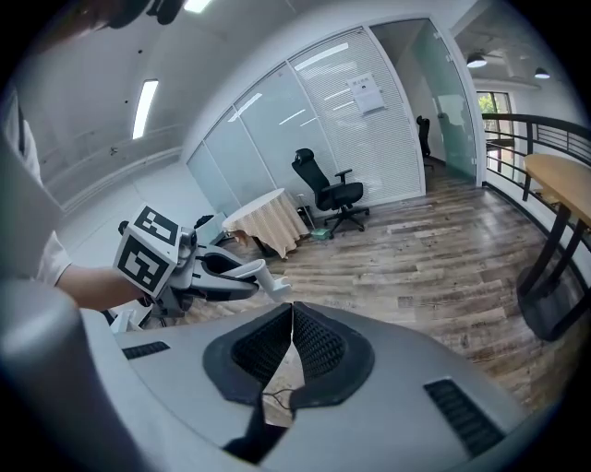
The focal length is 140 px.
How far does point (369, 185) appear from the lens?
5.762 ft

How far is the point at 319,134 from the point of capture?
161.7 centimetres

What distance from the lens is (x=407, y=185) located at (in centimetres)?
152.6

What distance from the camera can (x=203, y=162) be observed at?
2.629 meters

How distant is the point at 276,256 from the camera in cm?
190.7

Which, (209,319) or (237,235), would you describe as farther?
(237,235)

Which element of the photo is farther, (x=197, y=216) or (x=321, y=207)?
(x=197, y=216)

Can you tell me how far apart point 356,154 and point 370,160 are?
0.201 meters

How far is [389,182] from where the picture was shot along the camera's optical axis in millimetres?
1615

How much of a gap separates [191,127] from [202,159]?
78.1 cm

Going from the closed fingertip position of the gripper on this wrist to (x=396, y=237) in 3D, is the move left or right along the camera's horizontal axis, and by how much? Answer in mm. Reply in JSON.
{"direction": "right", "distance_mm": 1036}

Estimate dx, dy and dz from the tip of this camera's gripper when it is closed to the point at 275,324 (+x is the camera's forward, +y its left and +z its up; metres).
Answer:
(-0.023, 0.005, -0.009)

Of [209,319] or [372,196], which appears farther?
[372,196]

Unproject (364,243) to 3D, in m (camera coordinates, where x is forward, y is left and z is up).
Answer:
(1.354, -0.739, -0.110)

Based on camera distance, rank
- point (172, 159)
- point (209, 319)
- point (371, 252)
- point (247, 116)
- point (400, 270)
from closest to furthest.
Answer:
point (400, 270)
point (371, 252)
point (209, 319)
point (247, 116)
point (172, 159)

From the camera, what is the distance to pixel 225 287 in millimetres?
171

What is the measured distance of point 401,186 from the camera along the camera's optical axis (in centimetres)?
157.2

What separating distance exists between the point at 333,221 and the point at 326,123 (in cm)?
135.3

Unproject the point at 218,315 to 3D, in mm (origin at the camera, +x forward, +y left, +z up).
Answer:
(1349, 853, -946)

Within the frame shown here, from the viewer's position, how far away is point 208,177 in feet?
9.314

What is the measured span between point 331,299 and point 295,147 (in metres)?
1.966

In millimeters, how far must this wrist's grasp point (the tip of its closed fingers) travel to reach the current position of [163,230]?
155

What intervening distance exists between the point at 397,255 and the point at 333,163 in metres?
1.426

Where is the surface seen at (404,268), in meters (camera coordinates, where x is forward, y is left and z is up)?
(0.906, -0.877, -0.279)

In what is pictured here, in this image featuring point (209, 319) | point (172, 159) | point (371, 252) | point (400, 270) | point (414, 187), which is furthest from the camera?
point (172, 159)

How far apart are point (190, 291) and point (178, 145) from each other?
14.133 ft

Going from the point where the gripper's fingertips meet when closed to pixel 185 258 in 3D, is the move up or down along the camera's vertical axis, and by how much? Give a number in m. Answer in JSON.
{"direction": "up", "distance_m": 0.021}
